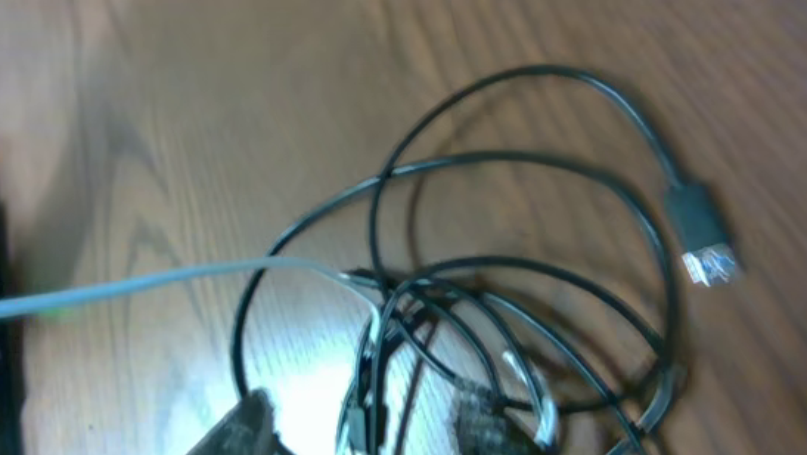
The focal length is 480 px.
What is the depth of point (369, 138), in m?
0.270
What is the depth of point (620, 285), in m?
0.199
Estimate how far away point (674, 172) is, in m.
0.194
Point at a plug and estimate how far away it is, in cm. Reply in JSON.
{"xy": [708, 257], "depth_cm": 18.5}
